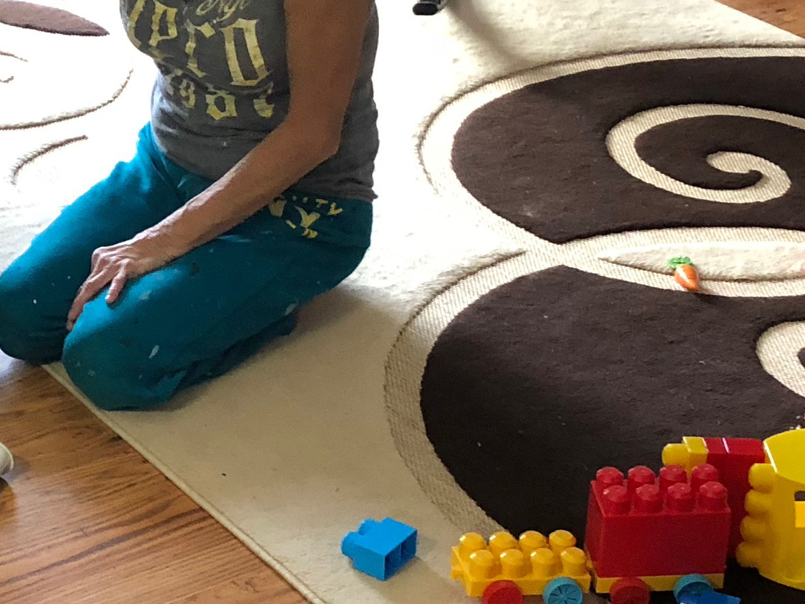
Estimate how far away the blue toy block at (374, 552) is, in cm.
167.9
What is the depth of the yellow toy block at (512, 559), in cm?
165.3
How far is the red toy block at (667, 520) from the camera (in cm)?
164.6
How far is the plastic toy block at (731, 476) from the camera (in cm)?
169.8
